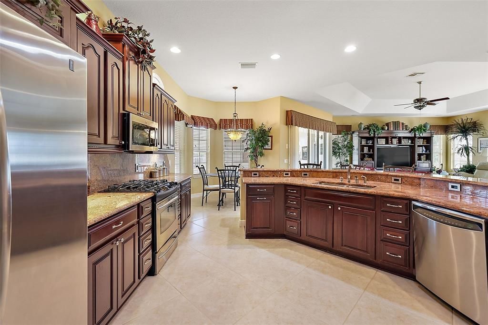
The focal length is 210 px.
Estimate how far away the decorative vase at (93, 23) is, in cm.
205.7
